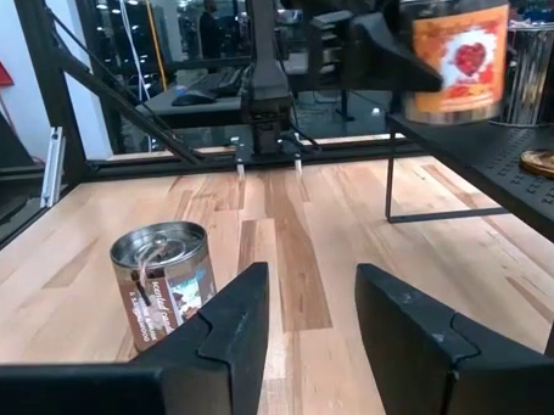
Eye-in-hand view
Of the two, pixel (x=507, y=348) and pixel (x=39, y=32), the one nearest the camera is pixel (x=507, y=348).
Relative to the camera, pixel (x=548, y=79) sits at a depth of 0.354 metres.
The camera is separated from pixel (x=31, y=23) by 0.654 metres.
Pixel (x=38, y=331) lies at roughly 0.368 metres from the camera.
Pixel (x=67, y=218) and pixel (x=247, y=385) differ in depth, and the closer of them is pixel (x=247, y=385).
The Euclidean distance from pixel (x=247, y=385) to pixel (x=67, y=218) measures 0.638 metres.
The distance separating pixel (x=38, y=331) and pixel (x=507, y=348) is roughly 0.415 metres.
